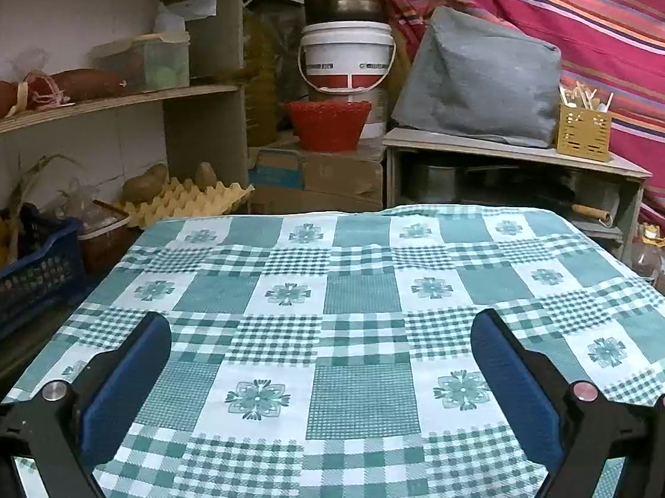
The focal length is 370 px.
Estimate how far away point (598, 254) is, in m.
0.420
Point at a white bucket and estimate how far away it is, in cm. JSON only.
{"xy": [349, 57], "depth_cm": 103.4}
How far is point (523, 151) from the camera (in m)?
0.824
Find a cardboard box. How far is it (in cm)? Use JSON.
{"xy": [293, 181], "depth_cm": 92.0}
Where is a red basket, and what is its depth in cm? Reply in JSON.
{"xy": [330, 124], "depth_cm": 91.9}
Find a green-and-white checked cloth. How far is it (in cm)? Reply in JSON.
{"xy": [320, 446], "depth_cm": 21.1}
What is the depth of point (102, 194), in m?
0.775
